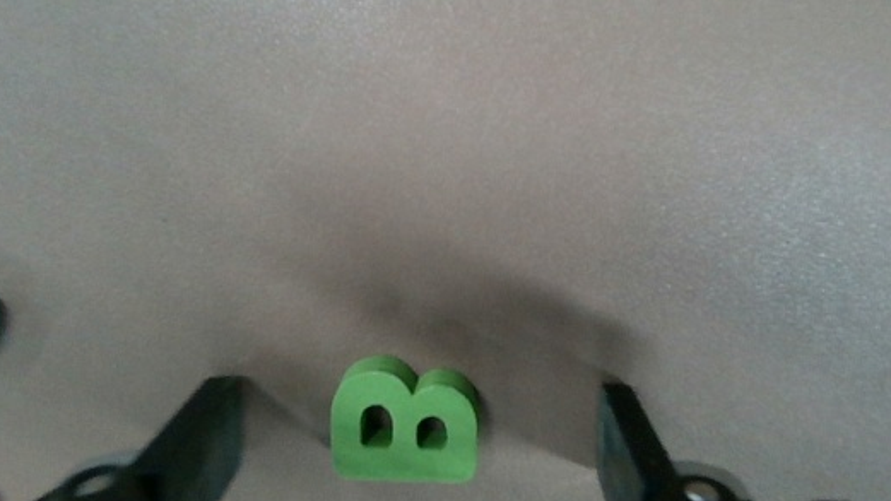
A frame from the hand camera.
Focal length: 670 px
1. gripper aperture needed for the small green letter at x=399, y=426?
0.031 m
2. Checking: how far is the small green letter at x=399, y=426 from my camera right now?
0.139 m
